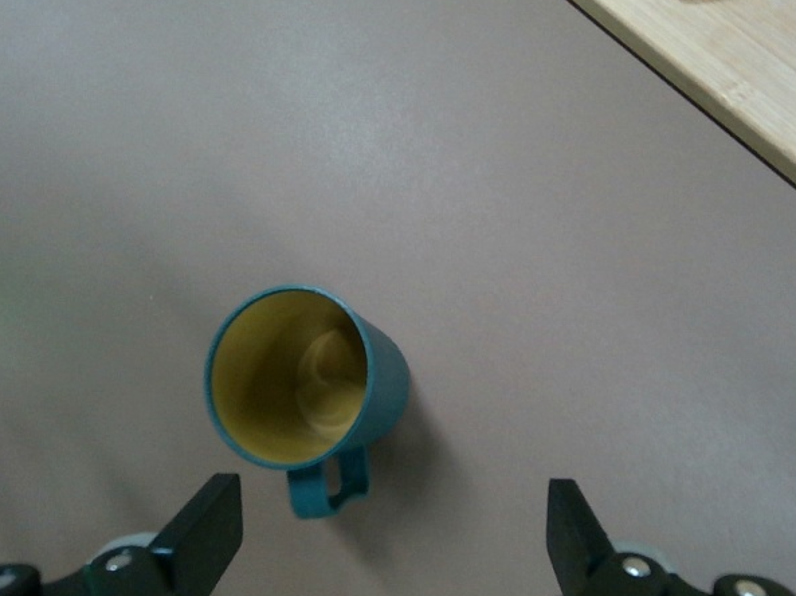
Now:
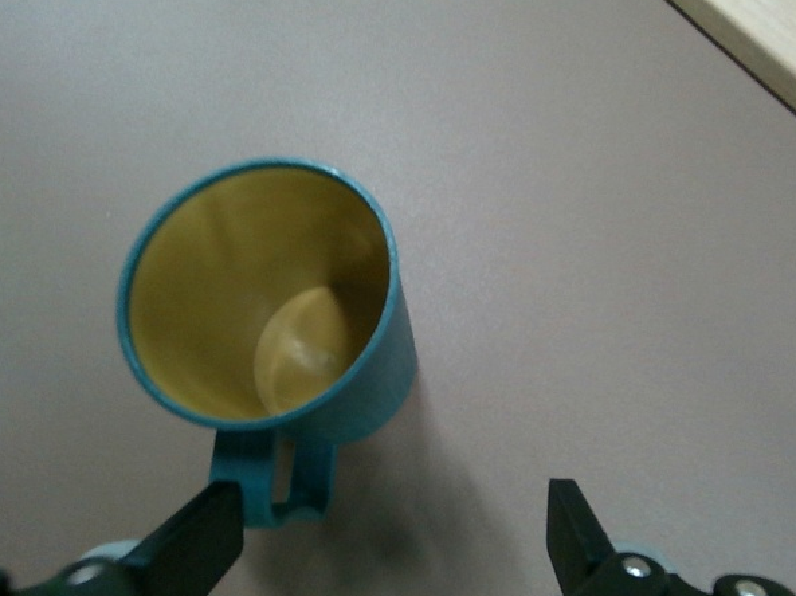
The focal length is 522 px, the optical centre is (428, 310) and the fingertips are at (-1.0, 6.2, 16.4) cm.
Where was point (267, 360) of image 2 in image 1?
[300, 390]
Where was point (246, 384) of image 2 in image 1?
[291, 413]
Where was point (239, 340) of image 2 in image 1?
[283, 386]
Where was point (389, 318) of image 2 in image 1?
[375, 369]
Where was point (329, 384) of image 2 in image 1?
[351, 416]
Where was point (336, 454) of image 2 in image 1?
[366, 450]
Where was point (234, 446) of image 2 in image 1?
[299, 475]
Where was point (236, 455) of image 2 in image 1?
[301, 479]
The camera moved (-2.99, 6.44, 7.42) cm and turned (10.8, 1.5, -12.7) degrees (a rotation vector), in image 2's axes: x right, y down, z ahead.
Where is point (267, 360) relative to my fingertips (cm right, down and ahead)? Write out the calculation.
In image 1: (300, 390)
Lens distortion: small
Without the rotation = (300, 390) rotated by (-10.8, -1.5, 12.7) degrees = (253, 461)
Parallax in y = 461 - 360 = 101 px
Pixels from centre = 461 - 310 = 151 px
Depth = (focal length * move down - pixels from centre * move ahead) / parallax = (522 * 6.44 - 151 * 7.42) / 101 = (3361.68 - 1120.42) / 101 = 2241.26 / 101 = 22.2 cm
Right of the camera = (x - centre x) * depth / focal length = (267 - 428) * 22.2 / 522 = -6.8 cm
Down from the camera = (y - centre y) * depth / focal length = (360 - 310) * 22.2 / 522 = 2.1 cm
From the fingertips = (right, down, depth) - fingertips = (-6.8, 2.1, 22.2) - (-1.0, 6.2, 16.4) = (-5.8, -4.1, 5.8) cm
Between the fingers? no
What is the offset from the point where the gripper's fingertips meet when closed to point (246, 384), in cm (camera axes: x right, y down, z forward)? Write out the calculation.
In image 1: (291, 413)
Lens distortion: small
Without the rotation = (291, 413) rotated by (-10.8, -1.5, 12.7) degrees = (237, 484)
Parallax in y = 484 - 384 = 100 px
Pixels from centre = 484 - 310 = 174 px
Depth = (focal length * move down - pixels from centre * move ahead) / parallax = (522 * 6.44 - 174 * 7.42) / 100 = (3361.68 - 1291.08) / 100 = 2070.6 / 100 = 20.7 cm
Right of the camera = (x - centre x) * depth / focal length = (246 - 428) * 20.7 / 522 = -7.2 cm
Down from the camera = (y - centre y) * depth / focal length = (384 - 310) * 20.7 / 522 = 2.9 cm
From the fingertips = (right, down, depth) - fingertips = (-7.2, 2.9, 20.7) - (-1.0, 6.2, 16.4) = (-6.2, -3.3, 4.3) cm
Between the fingers? no
